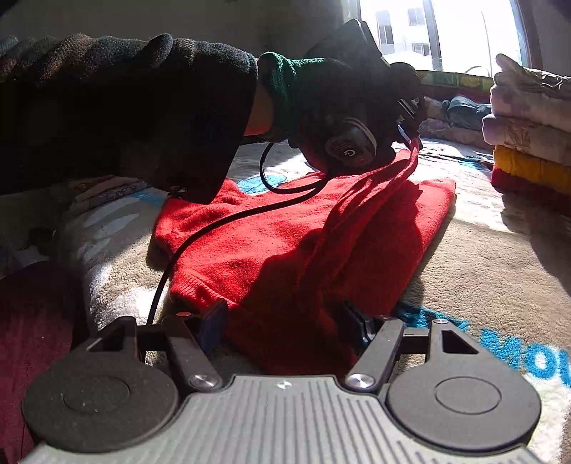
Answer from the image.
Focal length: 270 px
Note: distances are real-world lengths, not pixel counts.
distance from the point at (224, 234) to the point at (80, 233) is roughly 303 mm
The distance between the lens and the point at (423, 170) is 486 mm.
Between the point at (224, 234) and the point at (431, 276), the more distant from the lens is the point at (224, 234).
